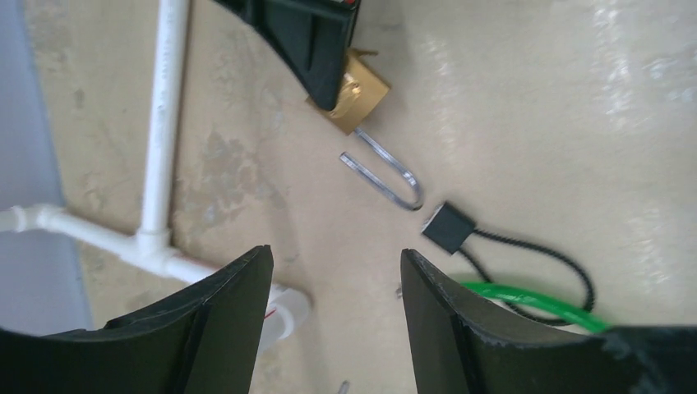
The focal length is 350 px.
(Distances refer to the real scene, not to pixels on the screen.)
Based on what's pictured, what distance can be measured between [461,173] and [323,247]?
147mm

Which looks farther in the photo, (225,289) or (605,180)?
(605,180)

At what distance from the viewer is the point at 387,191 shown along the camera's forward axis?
31.6 cm

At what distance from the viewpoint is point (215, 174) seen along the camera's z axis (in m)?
0.379

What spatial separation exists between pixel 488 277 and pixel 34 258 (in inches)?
21.93

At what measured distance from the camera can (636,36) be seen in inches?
9.52

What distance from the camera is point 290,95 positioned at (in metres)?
0.337

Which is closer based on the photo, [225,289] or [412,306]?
[225,289]

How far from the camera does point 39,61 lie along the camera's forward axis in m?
0.458

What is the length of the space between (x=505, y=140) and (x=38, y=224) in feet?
1.808

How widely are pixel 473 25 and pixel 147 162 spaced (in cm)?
34.3

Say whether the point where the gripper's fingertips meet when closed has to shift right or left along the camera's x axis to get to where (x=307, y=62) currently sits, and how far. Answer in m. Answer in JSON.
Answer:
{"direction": "left", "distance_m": 0.023}

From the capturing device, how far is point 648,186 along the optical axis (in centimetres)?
25.0

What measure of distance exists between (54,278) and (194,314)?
21.67 inches

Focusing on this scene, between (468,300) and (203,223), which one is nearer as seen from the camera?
(468,300)

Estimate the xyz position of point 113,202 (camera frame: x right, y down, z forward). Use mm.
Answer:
(-301, 3, 439)

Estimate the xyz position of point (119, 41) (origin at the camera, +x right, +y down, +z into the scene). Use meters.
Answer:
(-0.272, -0.184, 0.405)

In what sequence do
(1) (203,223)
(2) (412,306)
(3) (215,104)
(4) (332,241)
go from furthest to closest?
(1) (203,223) → (3) (215,104) → (4) (332,241) → (2) (412,306)

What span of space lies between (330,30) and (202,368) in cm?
20.2

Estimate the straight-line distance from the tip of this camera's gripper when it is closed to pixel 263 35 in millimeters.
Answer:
161

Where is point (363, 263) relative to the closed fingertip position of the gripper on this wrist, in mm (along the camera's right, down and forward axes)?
(17, 36, 184)

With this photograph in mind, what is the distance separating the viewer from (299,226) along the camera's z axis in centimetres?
35.1

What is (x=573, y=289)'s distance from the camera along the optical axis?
0.898ft

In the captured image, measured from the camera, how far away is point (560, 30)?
0.841ft

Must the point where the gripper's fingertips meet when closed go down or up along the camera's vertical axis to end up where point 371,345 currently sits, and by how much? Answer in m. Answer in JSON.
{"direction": "down", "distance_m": 0.116}

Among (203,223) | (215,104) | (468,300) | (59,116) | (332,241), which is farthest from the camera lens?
(59,116)

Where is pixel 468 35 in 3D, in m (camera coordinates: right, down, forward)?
(0.090, -0.130, 0.278)
